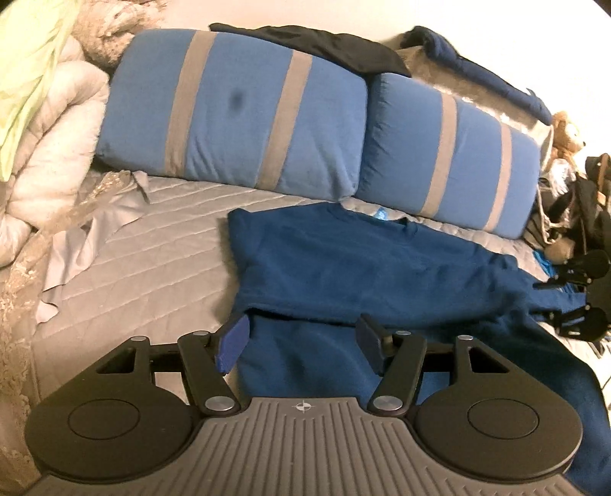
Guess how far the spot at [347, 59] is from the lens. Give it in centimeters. 53.4 cm
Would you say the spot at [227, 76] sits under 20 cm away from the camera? Nope
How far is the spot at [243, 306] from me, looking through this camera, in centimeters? 28.5 cm
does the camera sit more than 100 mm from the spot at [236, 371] Yep
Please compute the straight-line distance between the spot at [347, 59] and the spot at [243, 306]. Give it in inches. 23.0 in
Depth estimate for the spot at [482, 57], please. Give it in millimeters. 682 mm
